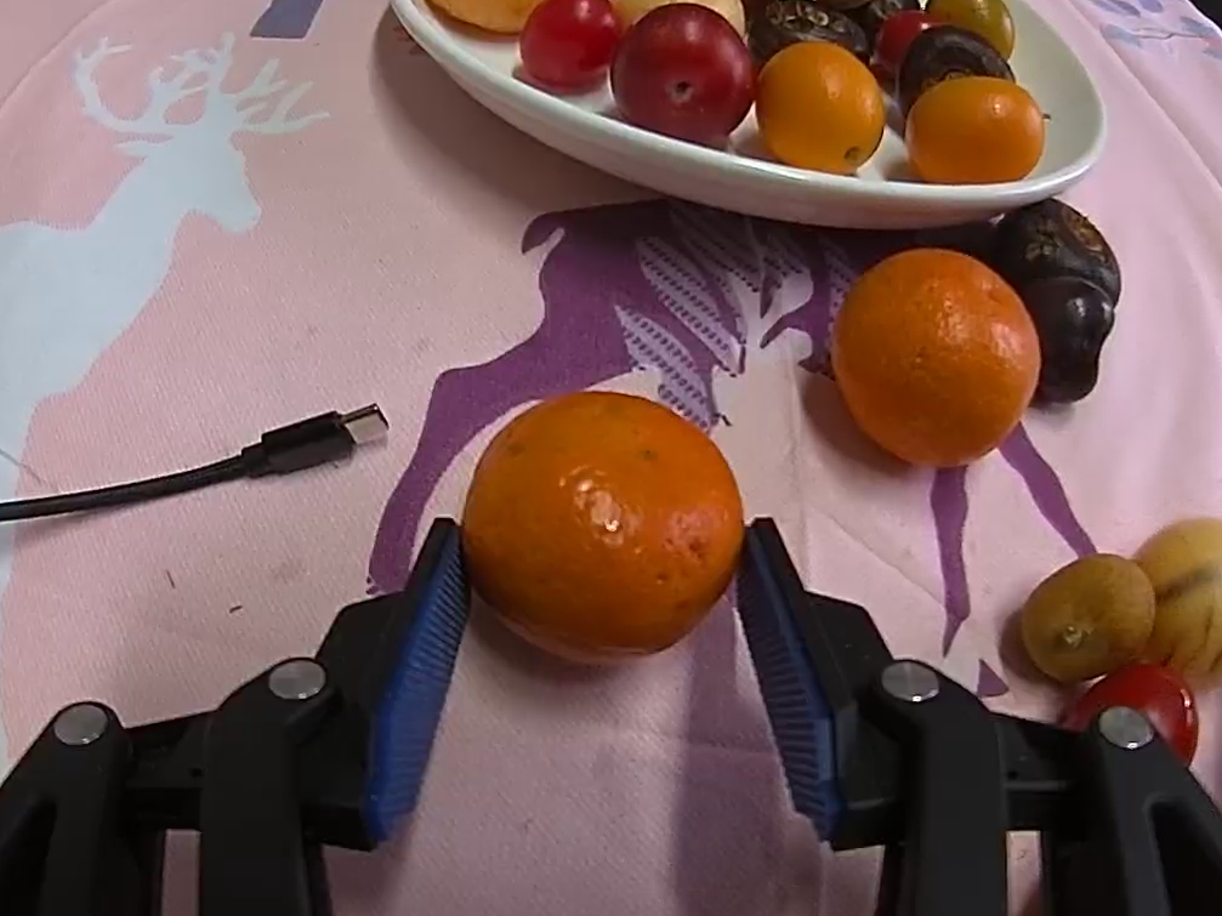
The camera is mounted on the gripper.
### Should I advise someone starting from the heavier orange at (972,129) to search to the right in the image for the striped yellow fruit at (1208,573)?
yes

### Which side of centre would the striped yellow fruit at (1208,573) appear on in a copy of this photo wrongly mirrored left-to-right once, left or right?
left

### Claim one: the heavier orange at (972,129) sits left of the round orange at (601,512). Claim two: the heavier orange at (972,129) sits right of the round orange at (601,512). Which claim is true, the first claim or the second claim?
the second claim

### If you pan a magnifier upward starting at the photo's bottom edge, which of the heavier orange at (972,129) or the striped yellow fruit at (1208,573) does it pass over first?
the striped yellow fruit

